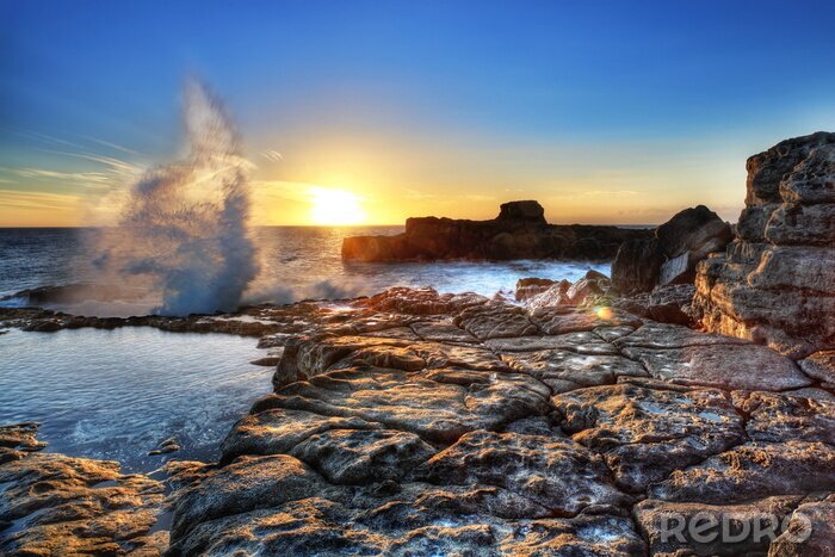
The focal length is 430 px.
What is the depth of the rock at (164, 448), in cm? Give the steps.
Opposite edges: (148, 453), (180, 445)
Physical size ≈ 39.8 cm
Size in pixels = √((180 - 148)² + (453 - 445)²) = 33 px
Depth = focal length · physical size / size in pixels = 430 · 39.8 / 33 = 518.6 cm
